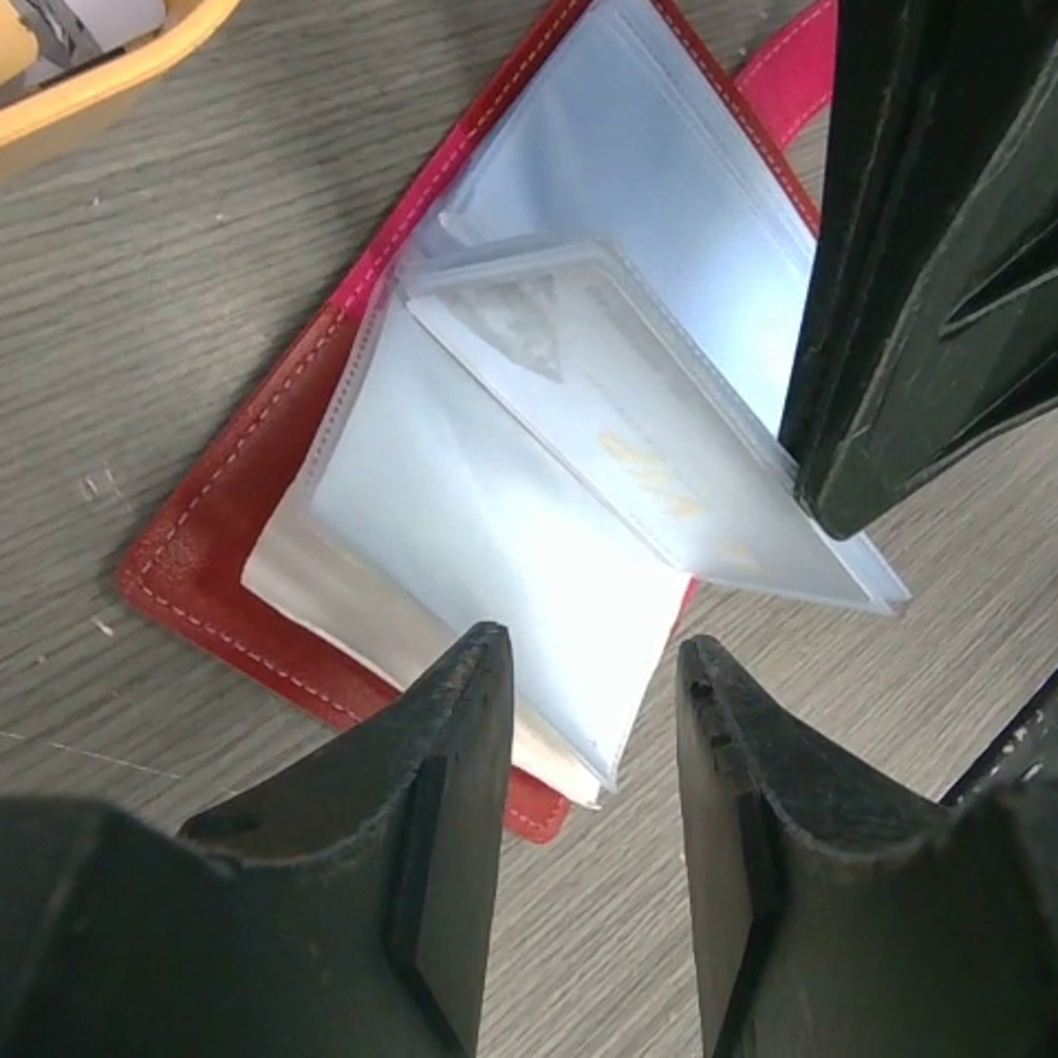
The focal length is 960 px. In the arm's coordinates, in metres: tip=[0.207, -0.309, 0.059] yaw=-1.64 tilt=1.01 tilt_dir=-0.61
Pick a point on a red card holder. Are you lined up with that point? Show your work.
Red card holder: pixel (181, 571)
Where the gripper would land, going straight down: (446, 616)
Error right in the image ≈ -0.049 m
Error up in the image ≈ 0.012 m
Image right, in the arm's axes = (cos(yaw), sin(yaw)) = (cos(-1.64), sin(-1.64)) = (-0.069, -0.998)
Image up, in the arm's axes = (-sin(yaw), cos(yaw)) = (0.998, -0.069)
Move = error right · image right + error up · image up = -0.049 · (-0.069, -0.998) + 0.012 · (0.998, -0.069) = (0.015, 0.048) m
New position = tip + move = (0.207, -0.309) + (0.015, 0.048) = (0.222, -0.261) m
Distance to move = √(0.015² + 0.048²) = 0.050 m
Lined up (within 0.02 m)? 0.050 ≥ 0.02, so no
